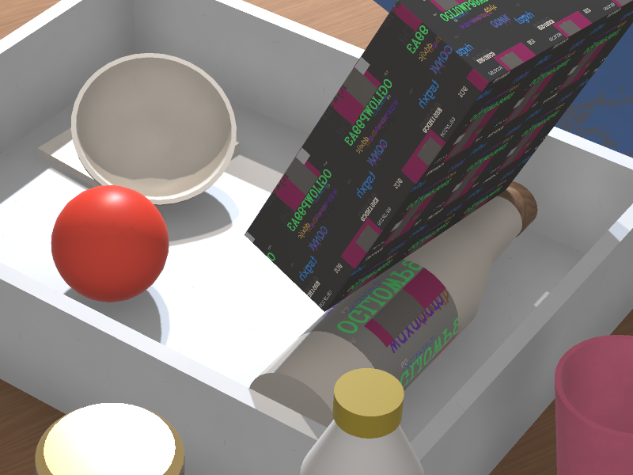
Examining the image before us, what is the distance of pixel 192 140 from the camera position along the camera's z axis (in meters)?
1.213

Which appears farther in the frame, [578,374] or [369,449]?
[578,374]

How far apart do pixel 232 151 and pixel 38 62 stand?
0.141 meters

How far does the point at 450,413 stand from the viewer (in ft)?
3.140

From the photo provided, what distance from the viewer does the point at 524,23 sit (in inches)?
37.22

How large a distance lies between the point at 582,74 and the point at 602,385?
17.5 cm

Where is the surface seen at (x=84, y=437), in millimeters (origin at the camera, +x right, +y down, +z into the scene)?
(-103, 89, 868)

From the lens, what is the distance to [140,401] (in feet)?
3.304

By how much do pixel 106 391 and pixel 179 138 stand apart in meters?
0.239

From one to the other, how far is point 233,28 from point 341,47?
0.269ft

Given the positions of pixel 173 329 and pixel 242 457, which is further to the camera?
pixel 173 329

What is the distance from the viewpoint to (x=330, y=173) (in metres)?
0.958

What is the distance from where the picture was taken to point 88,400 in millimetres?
1034

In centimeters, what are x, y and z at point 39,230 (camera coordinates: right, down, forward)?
(-16.6, -0.4, 117.0)

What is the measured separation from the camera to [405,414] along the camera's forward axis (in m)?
1.059

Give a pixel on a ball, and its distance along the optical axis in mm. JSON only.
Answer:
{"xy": [110, 243], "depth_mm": 1078}

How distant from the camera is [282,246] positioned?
3.249 ft

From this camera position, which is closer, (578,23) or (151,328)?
(578,23)
